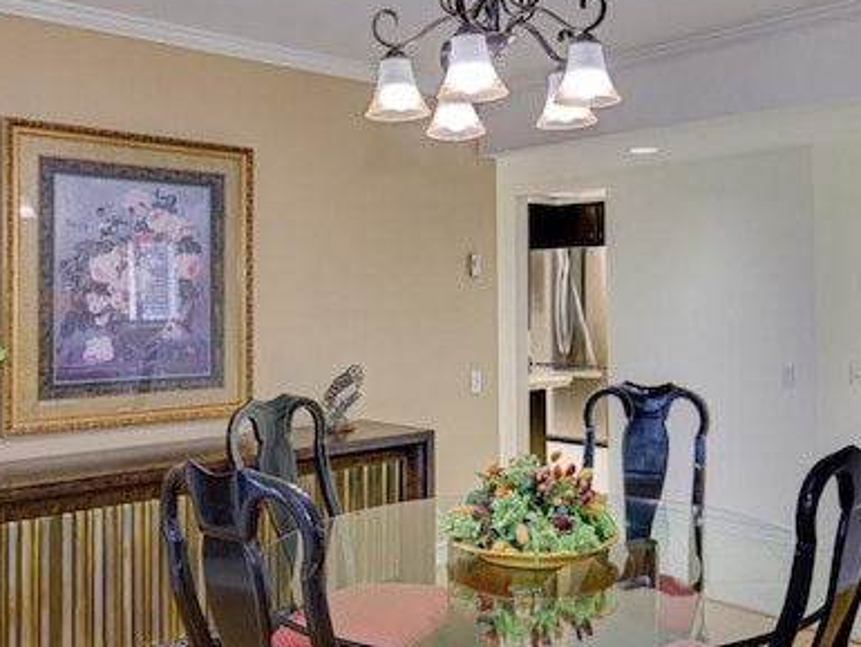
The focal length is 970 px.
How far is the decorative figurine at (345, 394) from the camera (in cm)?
391.2
